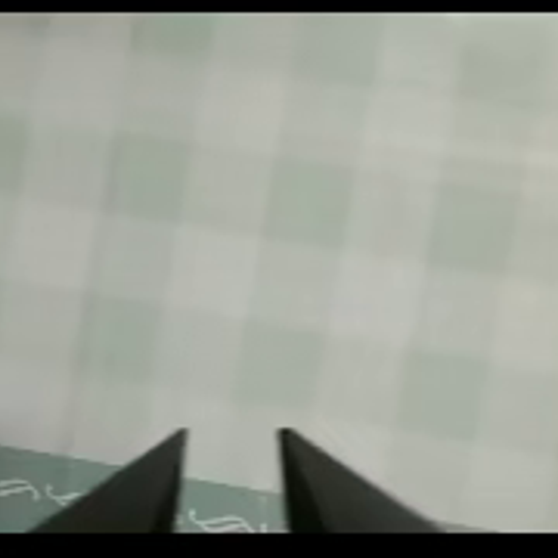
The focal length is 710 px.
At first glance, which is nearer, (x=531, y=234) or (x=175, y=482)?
(x=175, y=482)

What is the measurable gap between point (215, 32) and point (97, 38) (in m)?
0.06

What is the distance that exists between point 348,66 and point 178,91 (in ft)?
0.28

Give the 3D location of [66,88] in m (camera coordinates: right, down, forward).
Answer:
(-0.105, -0.095, 0.350)

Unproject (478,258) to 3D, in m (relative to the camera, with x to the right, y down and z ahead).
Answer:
(0.097, -0.010, 0.356)

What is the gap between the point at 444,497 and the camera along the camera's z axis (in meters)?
0.35

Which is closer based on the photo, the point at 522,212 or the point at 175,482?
the point at 175,482

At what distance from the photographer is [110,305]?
1.140 ft

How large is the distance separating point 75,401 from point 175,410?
49mm

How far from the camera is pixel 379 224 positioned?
355mm

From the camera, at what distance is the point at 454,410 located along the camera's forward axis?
35.5cm

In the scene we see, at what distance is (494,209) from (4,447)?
26.6cm

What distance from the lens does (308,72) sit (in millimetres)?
355

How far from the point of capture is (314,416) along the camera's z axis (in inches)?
13.83

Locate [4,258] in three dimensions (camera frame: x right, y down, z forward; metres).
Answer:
(-0.136, -0.010, 0.345)

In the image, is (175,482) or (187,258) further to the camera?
(187,258)

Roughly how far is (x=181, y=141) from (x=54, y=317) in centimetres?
10.8

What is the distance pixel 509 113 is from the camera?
0.36m

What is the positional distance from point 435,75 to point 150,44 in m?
0.14

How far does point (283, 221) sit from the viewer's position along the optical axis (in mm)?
353

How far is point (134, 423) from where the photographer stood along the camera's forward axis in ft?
1.13
